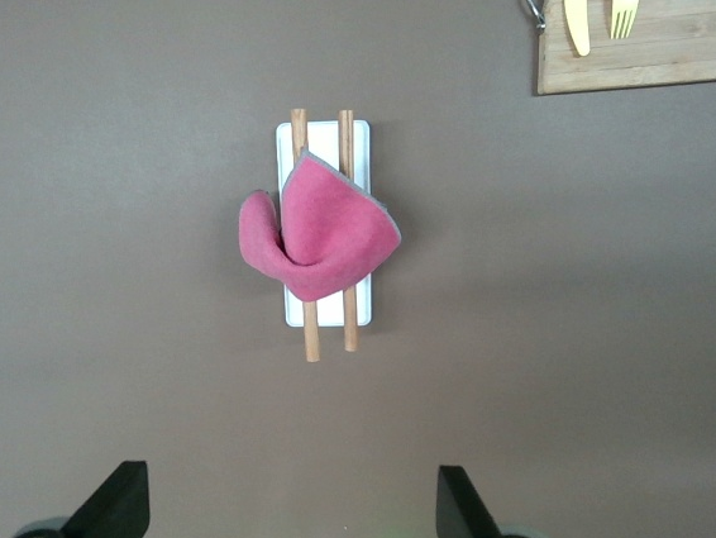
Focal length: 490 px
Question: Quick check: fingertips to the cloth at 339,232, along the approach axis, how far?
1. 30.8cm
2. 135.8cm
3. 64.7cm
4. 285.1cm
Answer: 1

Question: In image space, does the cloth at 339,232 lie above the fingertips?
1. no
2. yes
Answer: 2

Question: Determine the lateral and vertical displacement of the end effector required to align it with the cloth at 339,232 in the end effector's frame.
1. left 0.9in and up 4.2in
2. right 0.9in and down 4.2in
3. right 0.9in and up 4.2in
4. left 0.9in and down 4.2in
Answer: 3

